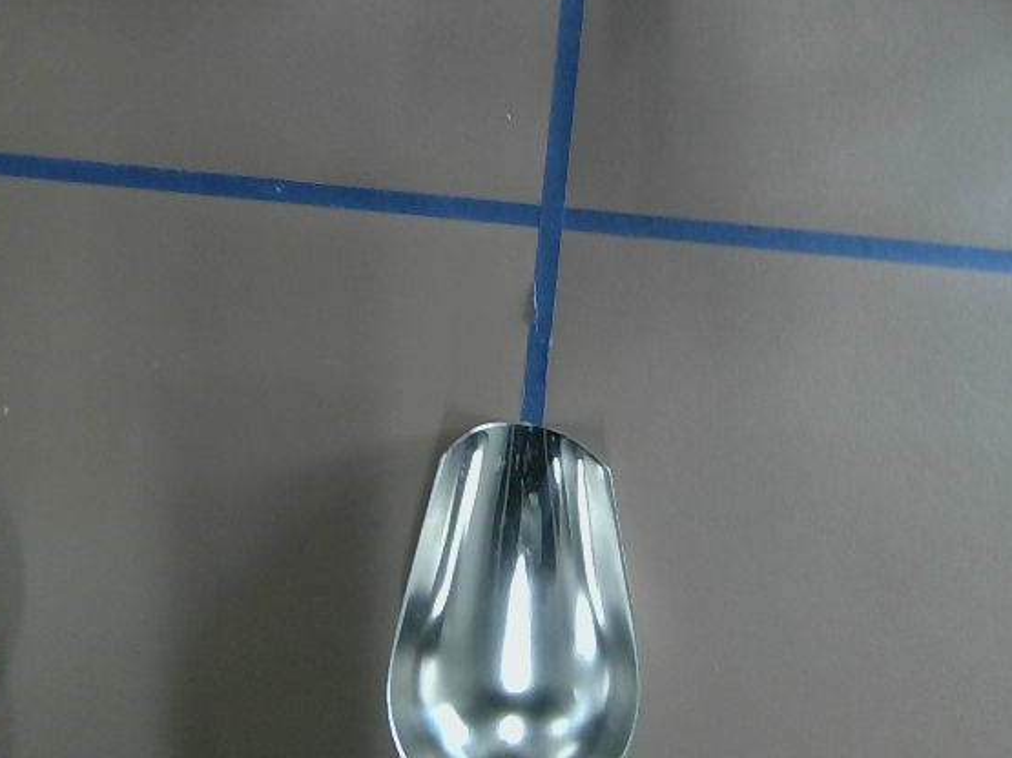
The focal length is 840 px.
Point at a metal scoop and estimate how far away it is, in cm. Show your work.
Position in the image: (515, 658)
Edges: (407, 590), (628, 590)
Apparent size = 628 - 407 = 221 px
True size ≈ 9.1 cm
Depth = focal length * true size / apparent size = 840 * 9.1 / 221 = 34.6 cm
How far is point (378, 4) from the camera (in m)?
0.368
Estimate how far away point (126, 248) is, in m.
0.366
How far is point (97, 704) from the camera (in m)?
0.363
